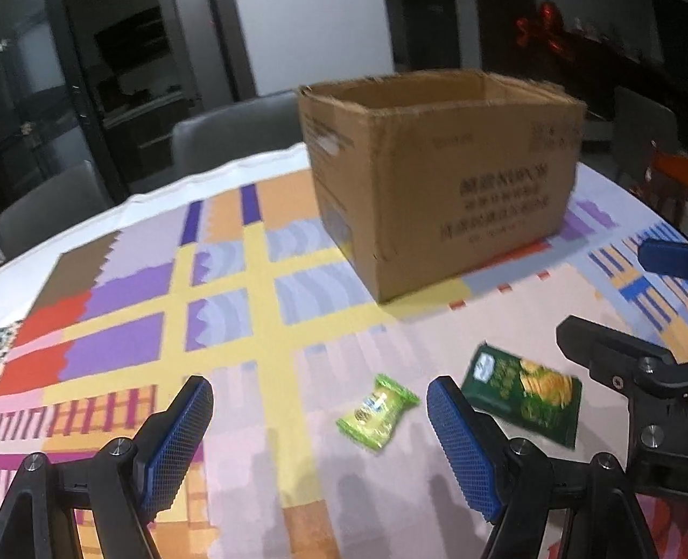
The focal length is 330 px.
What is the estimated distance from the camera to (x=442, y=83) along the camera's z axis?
0.307m

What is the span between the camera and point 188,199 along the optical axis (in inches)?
19.75

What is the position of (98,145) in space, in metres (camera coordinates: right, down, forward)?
(-1.084, -0.623, 1.096)

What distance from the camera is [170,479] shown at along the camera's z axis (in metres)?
0.068

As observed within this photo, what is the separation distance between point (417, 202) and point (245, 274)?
0.616ft

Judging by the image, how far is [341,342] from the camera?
0.795 ft

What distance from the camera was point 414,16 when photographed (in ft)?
8.223

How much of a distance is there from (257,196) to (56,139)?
9.881ft

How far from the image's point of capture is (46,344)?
0.893 feet

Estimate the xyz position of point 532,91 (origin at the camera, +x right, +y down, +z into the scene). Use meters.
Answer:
(0.202, -0.199, 0.266)

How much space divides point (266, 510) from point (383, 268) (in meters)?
0.180

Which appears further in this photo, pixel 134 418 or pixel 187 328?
pixel 187 328

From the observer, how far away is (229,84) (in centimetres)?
115.7

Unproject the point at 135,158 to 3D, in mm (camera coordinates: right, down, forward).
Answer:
(-2075, -1257, 2701)

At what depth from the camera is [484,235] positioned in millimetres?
260

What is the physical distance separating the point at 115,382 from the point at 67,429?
68 mm

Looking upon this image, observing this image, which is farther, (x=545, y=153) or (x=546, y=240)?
(x=546, y=240)

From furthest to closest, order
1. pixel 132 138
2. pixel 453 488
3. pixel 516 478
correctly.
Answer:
pixel 132 138
pixel 453 488
pixel 516 478

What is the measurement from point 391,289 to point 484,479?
0.638 feet

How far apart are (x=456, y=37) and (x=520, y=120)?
2826 mm

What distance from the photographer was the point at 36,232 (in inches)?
21.80

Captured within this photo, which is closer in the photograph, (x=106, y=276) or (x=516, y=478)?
(x=516, y=478)

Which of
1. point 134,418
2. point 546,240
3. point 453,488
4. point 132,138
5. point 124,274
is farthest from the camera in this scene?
point 132,138
